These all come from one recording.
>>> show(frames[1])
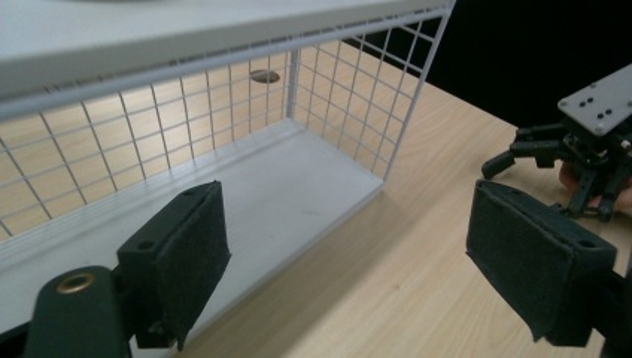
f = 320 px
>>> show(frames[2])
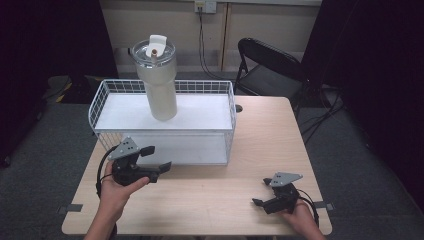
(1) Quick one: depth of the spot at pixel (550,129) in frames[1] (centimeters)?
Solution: 36.6
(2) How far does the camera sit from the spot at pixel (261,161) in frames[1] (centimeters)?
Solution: 34.6
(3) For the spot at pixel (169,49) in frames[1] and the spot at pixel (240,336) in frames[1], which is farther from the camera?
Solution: spot at pixel (240,336) in frames[1]
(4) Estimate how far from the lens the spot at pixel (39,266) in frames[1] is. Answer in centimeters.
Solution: 23.1
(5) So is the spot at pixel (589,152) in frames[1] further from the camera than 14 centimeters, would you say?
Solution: Yes
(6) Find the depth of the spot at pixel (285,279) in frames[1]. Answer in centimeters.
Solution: 26.4
